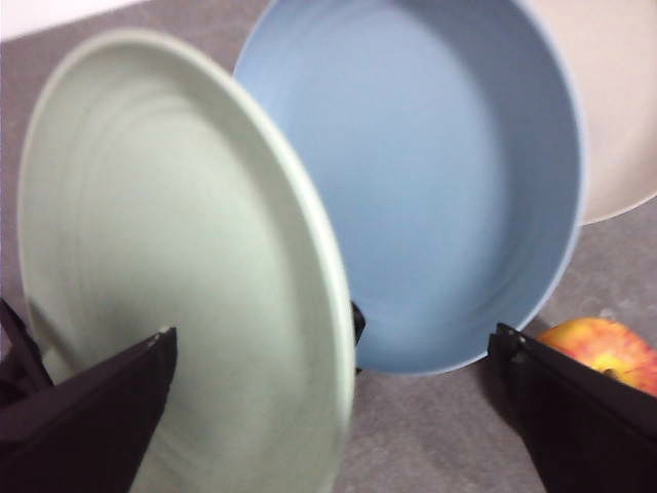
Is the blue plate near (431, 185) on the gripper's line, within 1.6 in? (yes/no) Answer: No.
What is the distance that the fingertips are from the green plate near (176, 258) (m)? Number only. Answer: 0.094
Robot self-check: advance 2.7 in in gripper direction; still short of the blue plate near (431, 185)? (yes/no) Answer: Yes.
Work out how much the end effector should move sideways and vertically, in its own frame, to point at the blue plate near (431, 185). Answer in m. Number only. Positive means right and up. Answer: [0.047, 0.020]
